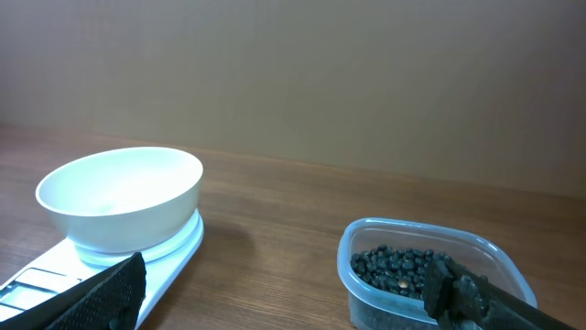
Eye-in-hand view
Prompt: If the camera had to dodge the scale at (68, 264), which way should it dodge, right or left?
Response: Right

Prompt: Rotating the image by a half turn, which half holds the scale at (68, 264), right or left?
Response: Right

